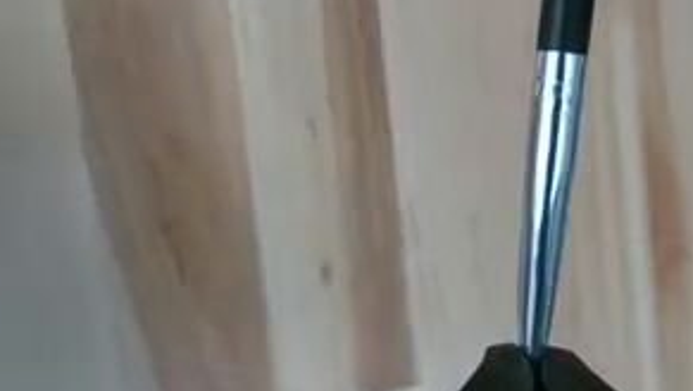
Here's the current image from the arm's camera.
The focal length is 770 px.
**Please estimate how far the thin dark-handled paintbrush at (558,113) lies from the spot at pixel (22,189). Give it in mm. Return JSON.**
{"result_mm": 173}

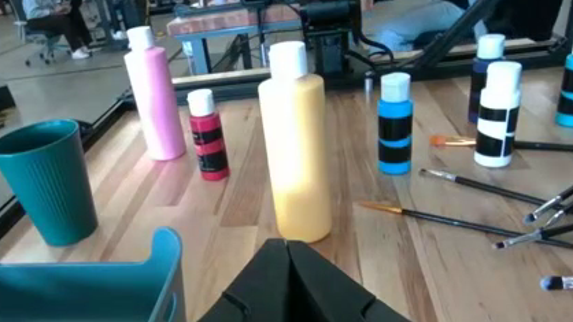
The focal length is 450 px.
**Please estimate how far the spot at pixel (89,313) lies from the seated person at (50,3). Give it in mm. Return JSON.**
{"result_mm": 5369}

